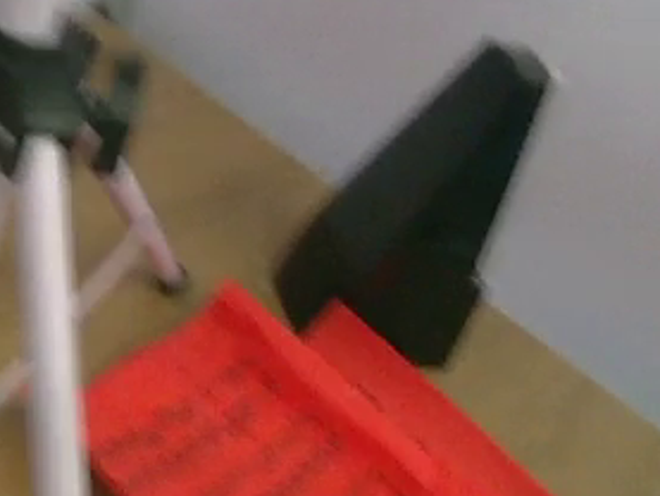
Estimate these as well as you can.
### Which one is deeper in the image, the point at (308, 39) or the metronome @ (418, 234)? Return JSON.
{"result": "point at (308, 39)"}

### How far does the metronome @ (418, 234) sit from the point at (525, 199)? [m] Roughly is fine. Return JSON.
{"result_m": 0.21}

### Give me the range from the camera to the point at (115, 299). [m] Roughly is fine. Return JSON.
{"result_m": 0.53}

### I need to know: is the point at (170, 132) over 0.3 m from the camera? Return JSON.
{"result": true}

